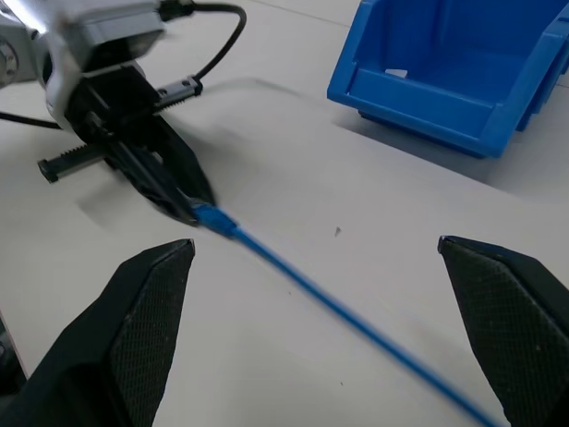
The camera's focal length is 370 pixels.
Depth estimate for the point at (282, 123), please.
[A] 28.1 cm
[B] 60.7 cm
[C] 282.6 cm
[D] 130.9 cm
A
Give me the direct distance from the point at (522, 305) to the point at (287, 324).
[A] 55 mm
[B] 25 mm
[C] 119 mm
C
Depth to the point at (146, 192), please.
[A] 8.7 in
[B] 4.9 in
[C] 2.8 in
A
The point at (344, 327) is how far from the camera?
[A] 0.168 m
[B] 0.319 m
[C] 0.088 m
A
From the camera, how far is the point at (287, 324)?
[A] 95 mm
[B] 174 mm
B
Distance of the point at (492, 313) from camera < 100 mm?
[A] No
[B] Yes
B
